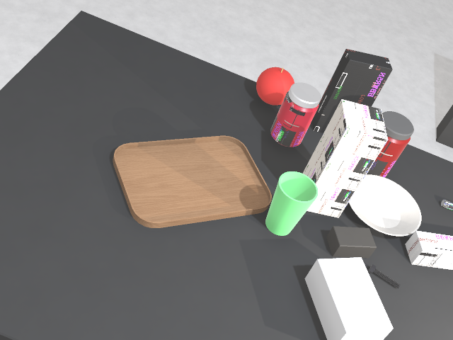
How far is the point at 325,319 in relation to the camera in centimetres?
88.4

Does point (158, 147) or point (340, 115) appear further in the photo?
point (158, 147)

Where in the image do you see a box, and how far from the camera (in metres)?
[347,300], 0.870 metres

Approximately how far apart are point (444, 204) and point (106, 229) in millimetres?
641

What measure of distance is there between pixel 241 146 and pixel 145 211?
0.817 feet

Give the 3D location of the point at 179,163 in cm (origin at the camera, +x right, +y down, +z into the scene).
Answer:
(-8.1, -1.2, 104.3)

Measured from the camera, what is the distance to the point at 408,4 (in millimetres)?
3600

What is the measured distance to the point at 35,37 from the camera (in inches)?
95.36

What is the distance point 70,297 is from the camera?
32.09 inches

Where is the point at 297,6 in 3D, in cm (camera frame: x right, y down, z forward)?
(37.6, -86.2, 320.2)

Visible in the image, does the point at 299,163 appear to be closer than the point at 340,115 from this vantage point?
No

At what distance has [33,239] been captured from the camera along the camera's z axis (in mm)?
861

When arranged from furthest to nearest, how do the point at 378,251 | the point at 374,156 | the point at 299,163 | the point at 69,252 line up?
the point at 299,163 > the point at 378,251 > the point at 374,156 > the point at 69,252

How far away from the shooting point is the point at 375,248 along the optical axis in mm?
995

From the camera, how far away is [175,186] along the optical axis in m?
1.00

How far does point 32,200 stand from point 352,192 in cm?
51.2

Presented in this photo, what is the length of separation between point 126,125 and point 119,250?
27.4 centimetres

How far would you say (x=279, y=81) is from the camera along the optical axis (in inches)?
46.67
